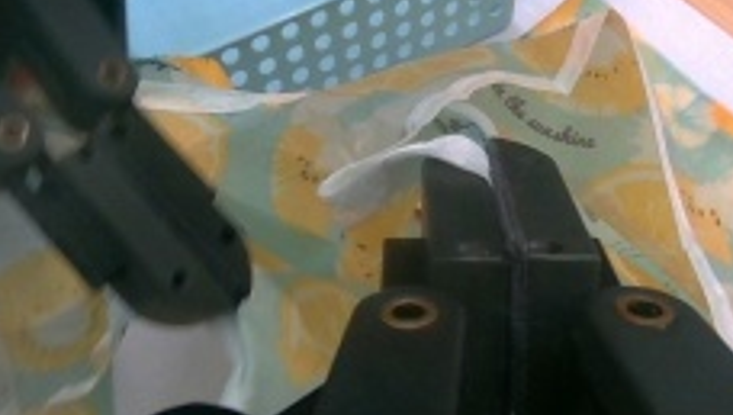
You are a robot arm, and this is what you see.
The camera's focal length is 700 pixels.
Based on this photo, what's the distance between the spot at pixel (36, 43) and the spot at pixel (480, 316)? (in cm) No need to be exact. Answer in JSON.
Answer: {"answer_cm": 10}
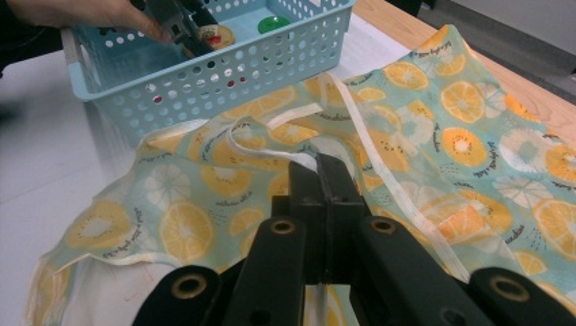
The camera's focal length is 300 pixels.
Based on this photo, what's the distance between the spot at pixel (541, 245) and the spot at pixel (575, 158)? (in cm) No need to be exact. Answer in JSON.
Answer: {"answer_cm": 10}
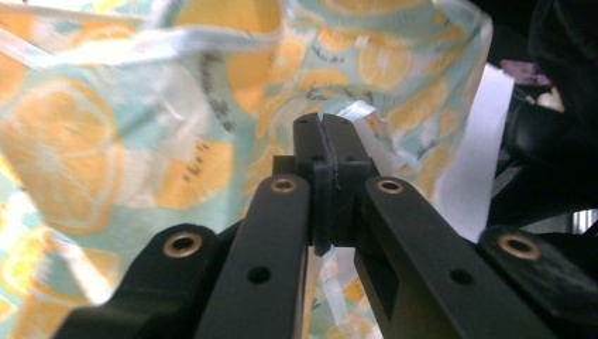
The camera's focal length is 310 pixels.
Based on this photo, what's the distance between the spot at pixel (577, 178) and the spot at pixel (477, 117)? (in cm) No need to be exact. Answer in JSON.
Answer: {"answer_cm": 12}
